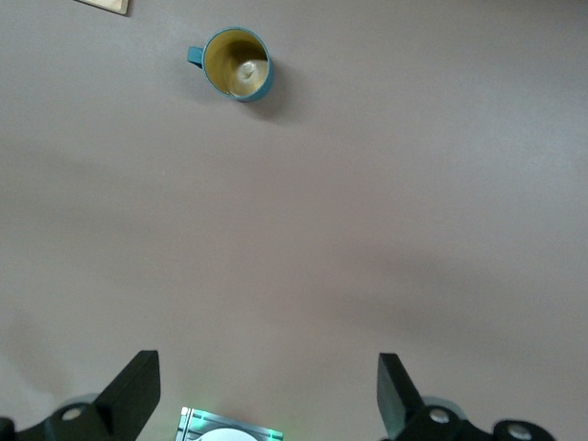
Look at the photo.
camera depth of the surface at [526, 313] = 0.62 m
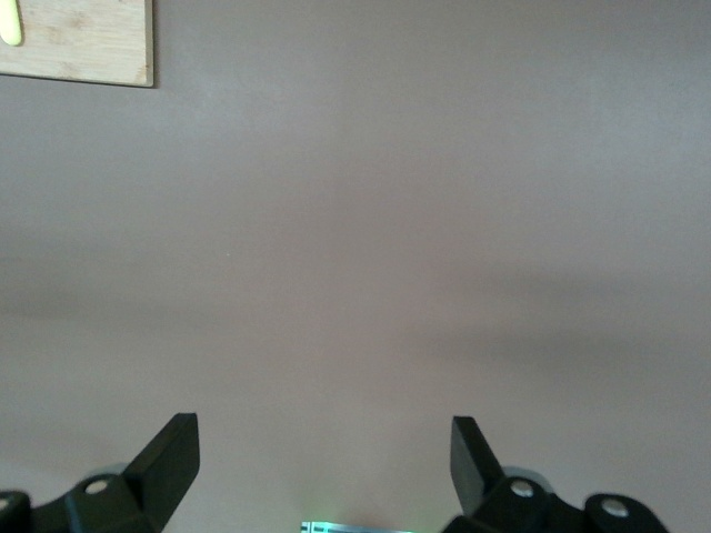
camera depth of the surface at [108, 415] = 0.65 m
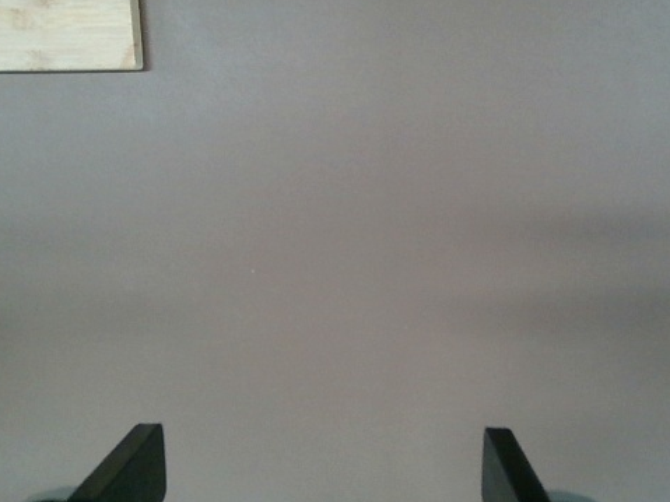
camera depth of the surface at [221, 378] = 0.61 m
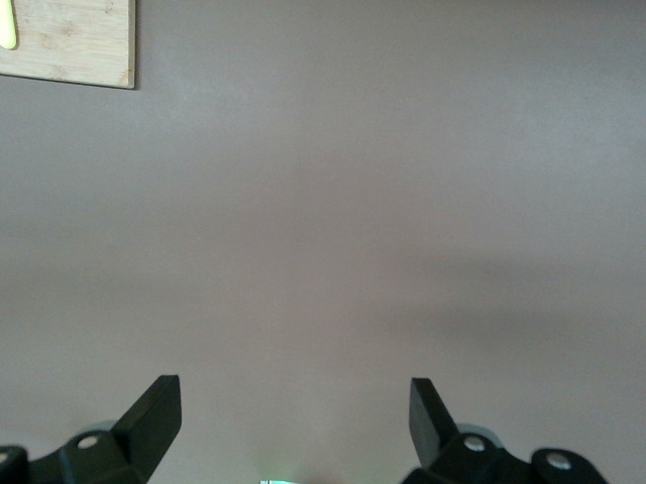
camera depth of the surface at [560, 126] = 0.53 m
